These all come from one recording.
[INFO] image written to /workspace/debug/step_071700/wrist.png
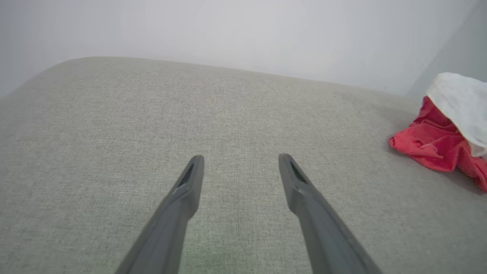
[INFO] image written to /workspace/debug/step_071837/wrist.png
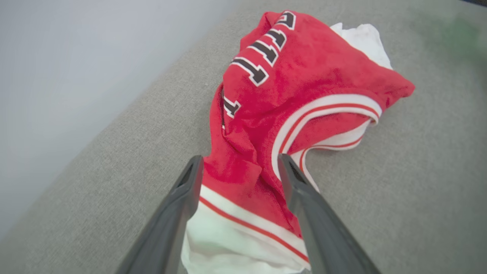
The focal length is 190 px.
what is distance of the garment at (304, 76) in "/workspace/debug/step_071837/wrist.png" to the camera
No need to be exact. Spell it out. One hundred seventy-two millimetres
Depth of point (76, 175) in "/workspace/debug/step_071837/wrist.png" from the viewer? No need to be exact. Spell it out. Two hundred thirty-three millimetres
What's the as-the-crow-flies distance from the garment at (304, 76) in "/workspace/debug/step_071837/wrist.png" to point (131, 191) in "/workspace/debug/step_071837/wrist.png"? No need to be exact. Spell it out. Two hundred twenty-three millimetres
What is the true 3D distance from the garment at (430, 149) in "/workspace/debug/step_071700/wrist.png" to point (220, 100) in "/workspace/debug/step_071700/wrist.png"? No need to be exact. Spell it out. Two hundred ninety-one millimetres
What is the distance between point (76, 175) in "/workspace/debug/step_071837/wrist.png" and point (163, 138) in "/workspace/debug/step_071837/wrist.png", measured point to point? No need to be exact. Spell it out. One hundred twenty-one millimetres
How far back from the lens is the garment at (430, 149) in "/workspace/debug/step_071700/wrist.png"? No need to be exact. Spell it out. Two hundred thirty-four millimetres
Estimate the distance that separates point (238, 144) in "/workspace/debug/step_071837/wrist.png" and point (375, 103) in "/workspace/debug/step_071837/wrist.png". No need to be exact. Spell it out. One hundred forty millimetres
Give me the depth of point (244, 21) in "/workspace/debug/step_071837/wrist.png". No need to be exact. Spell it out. Three hundred twenty-five millimetres
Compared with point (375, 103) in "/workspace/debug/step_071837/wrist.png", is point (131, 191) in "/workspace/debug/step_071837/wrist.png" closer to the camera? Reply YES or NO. NO
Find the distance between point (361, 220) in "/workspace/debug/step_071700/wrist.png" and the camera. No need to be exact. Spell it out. One hundred seventy-six millimetres
